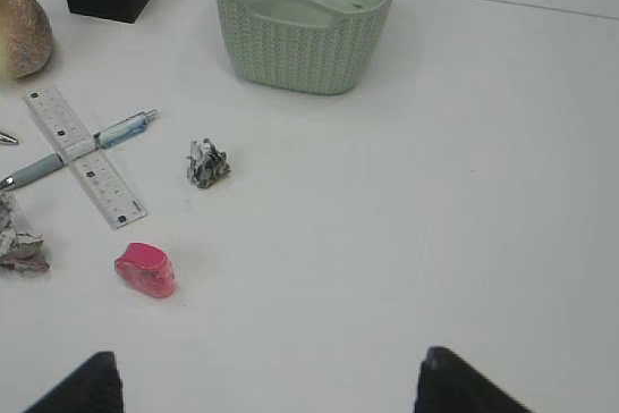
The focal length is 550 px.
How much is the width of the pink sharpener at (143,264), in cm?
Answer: 3.8 centimetres
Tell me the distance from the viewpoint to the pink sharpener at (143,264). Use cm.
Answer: 36.1 centimetres
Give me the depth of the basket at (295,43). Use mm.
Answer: 474 millimetres
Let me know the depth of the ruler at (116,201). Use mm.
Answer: 436 millimetres
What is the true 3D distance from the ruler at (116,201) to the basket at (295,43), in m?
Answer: 0.201 metres
